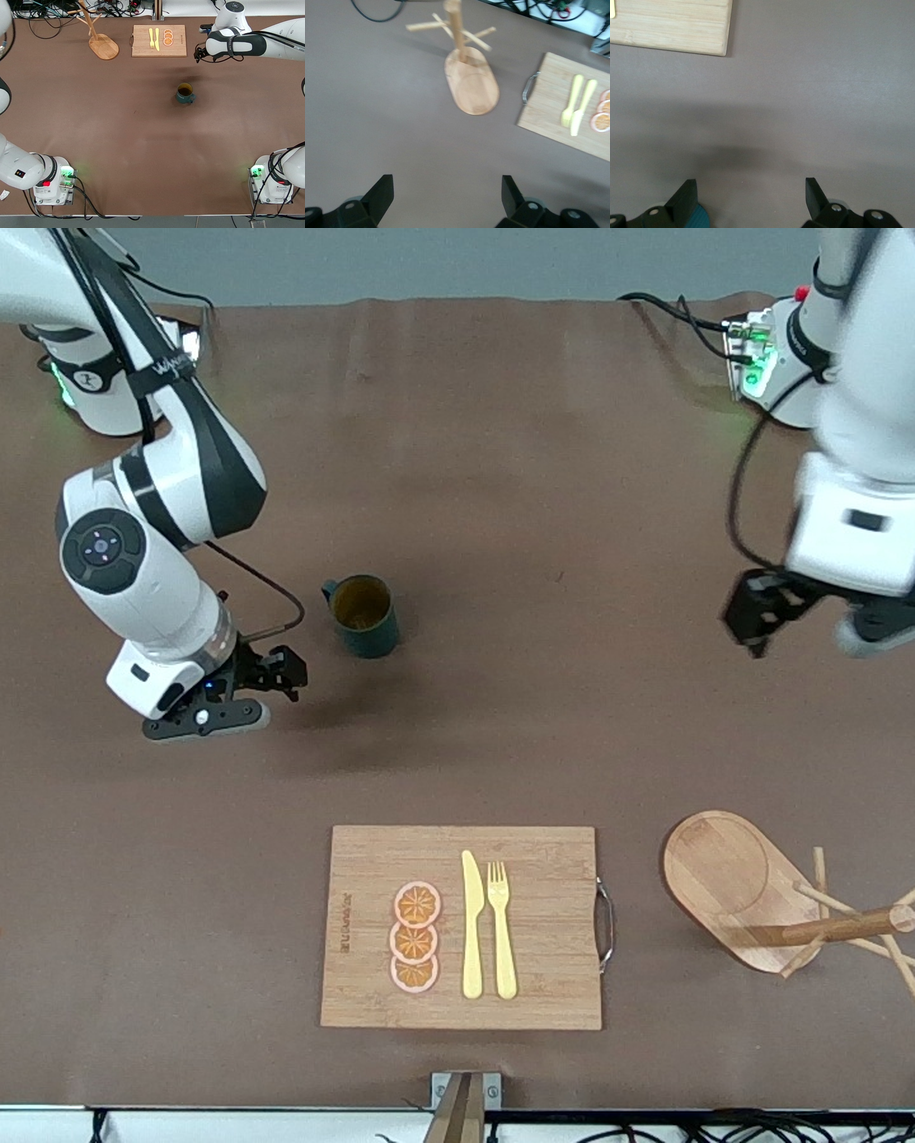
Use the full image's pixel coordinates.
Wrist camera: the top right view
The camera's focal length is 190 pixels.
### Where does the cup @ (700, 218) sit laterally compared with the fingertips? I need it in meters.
My estimate is 0.083 m to the left.

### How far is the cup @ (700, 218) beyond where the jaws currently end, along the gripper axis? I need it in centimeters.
9.8 cm in the pointing direction.

